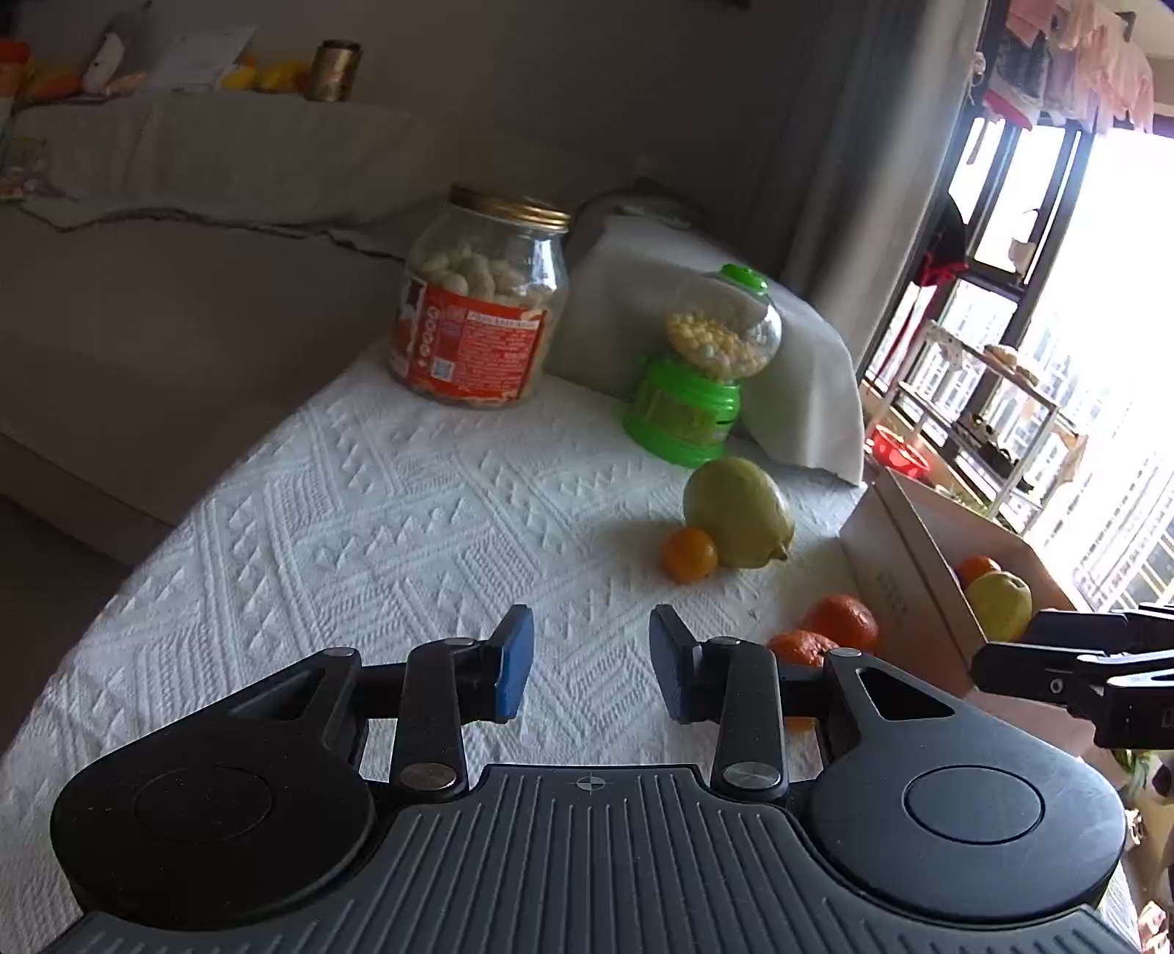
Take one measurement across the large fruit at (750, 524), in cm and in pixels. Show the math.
Actual span ≈ 7.1 cm
Opposite edges: (700, 467), (780, 559)
Span in the image = √((780 − 700)² + (559 − 467)²) = 122 px
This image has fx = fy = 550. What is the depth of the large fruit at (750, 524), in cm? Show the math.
Depth = focal length × actual span ÷ span in the image = 550 × 7.1 ÷ 122 = 32.0 cm
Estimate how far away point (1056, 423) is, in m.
1.464
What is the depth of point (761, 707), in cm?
7.7
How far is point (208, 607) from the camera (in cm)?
17.4
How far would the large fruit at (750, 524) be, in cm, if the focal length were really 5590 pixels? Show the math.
Depth = focal length × actual span ÷ span in the image = 5590 × 7.1 ÷ 122 = 325.3 cm
